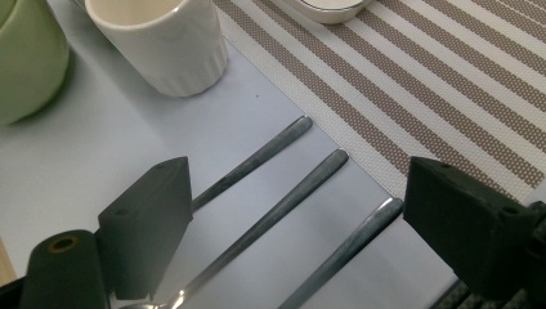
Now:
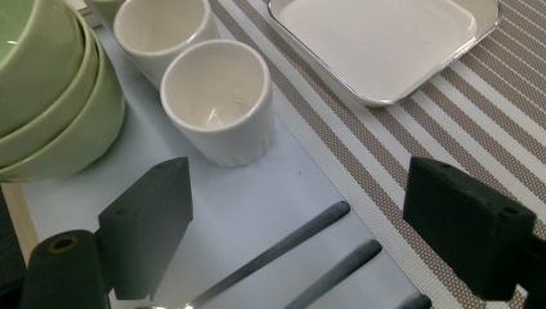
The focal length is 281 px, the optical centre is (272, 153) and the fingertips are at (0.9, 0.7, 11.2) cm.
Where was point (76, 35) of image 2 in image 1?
out of view
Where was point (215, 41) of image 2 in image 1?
out of view
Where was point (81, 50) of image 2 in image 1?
out of view
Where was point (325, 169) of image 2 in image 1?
[284, 89]
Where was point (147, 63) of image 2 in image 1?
out of view
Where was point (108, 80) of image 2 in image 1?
[36, 6]
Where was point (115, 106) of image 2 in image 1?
[52, 43]
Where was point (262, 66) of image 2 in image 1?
out of view
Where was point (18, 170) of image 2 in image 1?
out of view
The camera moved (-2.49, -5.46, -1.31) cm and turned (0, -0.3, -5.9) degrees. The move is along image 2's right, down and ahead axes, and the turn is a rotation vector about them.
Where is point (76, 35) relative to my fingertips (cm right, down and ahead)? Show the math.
In image 1: out of view, so can't triangulate
Estimated depth ≈ 15.6 cm
Right of the camera = (x - centre x) · depth / focal length = (76 - 272) · 15.6 / 281 = -10.9 cm
Down from the camera = (y - centre y) · depth / focal length = (35 - 153) · 15.6 / 281 = -6.6 cm
From the fingertips = (right, down, depth) - fingertips = (-10.9, -6.6, 15.6) - (0.9, 0.7, 11.2) = (-11.8, -7.3, 4.4) cm
If I closed now, would that point be between the fingertips? no
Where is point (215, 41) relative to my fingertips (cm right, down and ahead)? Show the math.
In image 1: out of view, so can't triangulate
Estimated depth ≈ 16.8 cm
Right of the camera = (x - centre x) · depth / focal length = (215 - 272) · 16.8 / 281 = -3.4 cm
Down from the camera = (y - centre y) · depth / focal length = (41 - 153) · 16.8 / 281 = -6.7 cm
From the fingertips = (right, down, depth) - fingertips = (-3.4, -6.7, 16.8) - (0.9, 0.7, 11.2) = (-4.3, -7.4, 5.6) cm
If I closed now, would that point be between the fingertips? no
